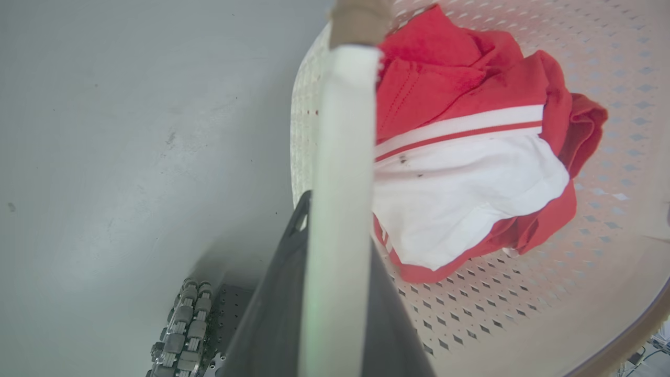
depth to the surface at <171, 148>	13.5 inches.
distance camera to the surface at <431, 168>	7.1 inches.
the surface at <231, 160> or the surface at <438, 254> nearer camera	The surface at <438, 254>.
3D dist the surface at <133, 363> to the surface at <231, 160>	15.0 inches.
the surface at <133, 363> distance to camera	15.9 inches.
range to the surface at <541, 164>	6.6 inches.
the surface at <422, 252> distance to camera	8.0 inches.
